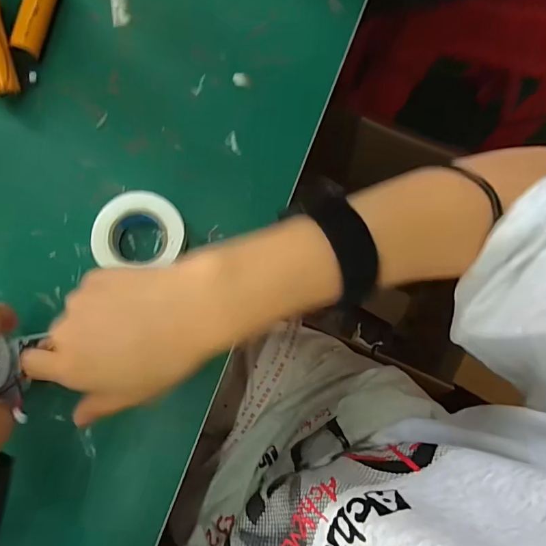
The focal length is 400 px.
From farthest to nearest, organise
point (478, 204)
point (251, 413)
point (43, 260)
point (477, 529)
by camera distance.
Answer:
1. point (251, 413)
2. point (43, 260)
3. point (478, 204)
4. point (477, 529)

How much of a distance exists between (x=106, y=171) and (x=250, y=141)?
0.385 ft

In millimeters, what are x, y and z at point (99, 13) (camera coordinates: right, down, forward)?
(-144, -213, 335)

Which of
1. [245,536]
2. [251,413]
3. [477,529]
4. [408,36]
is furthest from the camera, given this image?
[408,36]

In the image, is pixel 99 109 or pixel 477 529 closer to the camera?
pixel 477 529

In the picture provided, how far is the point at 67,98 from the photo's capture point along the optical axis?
1.051 feet

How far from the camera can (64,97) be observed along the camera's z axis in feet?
1.050

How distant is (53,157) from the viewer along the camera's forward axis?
0.308 m

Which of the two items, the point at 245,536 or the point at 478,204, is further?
the point at 245,536

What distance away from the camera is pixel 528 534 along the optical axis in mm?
159

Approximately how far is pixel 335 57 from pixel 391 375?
33.4 cm

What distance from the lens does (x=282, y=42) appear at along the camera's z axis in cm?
34.3

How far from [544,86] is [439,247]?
687 millimetres

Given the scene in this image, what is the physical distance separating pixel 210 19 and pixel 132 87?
85 millimetres

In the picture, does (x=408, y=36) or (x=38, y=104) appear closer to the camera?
(x=38, y=104)

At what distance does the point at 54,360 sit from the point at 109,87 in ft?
0.778

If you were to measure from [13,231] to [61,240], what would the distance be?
3.7 centimetres

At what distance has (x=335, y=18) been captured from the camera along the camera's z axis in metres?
0.348

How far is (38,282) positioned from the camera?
0.294 metres

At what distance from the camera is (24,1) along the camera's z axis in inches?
12.24

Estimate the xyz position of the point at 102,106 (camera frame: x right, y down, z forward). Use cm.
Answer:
(-13.9, -13.4, 32.4)

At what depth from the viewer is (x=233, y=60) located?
0.340 meters

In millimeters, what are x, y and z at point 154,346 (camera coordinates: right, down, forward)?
(-60, 37, 195)
